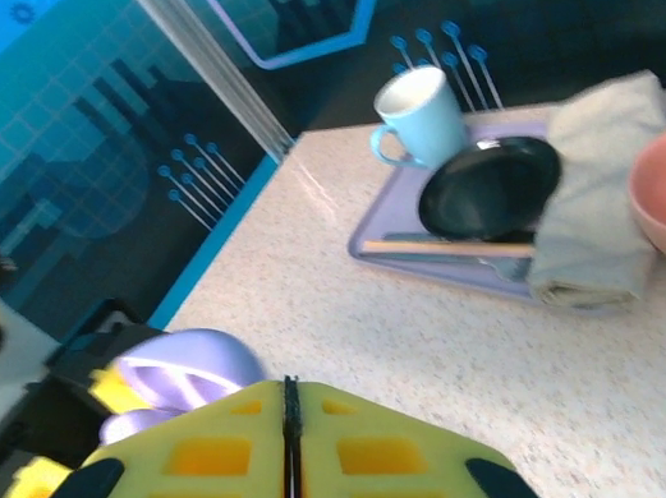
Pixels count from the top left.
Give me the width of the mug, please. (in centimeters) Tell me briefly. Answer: It measures about 10.6 centimeters.
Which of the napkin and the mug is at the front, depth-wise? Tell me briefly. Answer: Closer: the napkin
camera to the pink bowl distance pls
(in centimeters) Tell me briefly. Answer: I'd estimate 37.4 centimeters.
